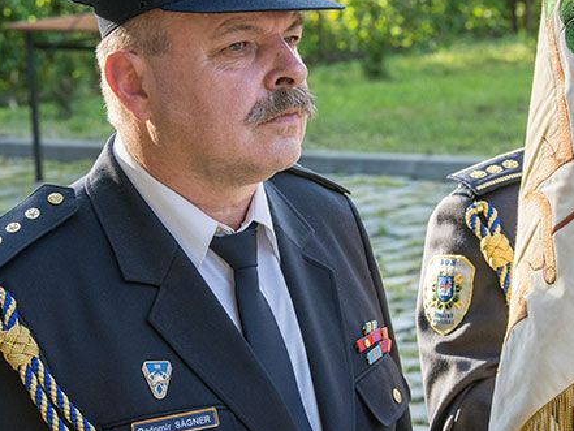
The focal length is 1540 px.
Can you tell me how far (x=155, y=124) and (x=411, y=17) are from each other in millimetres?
14688

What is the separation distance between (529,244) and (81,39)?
12.1 metres

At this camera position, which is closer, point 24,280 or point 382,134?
point 24,280

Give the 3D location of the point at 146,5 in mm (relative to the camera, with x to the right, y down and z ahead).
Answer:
(-219, -327, 2399)

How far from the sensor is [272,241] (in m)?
2.55

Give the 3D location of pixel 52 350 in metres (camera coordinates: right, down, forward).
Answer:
(-0.35, 0.20, 2.29)

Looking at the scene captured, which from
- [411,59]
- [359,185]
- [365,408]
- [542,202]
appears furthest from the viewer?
[411,59]

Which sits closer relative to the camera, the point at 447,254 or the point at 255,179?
the point at 255,179

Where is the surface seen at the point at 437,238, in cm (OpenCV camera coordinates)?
(28, 4, 290)

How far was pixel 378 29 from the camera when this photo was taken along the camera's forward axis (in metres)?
15.7

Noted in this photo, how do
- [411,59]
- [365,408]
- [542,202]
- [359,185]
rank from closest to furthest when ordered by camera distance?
[542,202] < [365,408] < [359,185] < [411,59]

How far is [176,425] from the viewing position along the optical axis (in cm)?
232

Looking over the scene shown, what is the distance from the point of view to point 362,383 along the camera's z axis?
2553mm

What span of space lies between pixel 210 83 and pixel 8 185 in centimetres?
845

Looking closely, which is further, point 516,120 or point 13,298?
point 516,120

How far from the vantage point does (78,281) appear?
2368 mm

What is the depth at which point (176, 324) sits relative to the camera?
2.36 metres

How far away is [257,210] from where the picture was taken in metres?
2.52

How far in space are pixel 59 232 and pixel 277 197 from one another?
1.44 ft

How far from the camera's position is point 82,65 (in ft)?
49.8

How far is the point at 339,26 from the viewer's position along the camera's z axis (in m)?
17.0

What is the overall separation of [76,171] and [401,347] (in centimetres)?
529

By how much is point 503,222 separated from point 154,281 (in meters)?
0.74
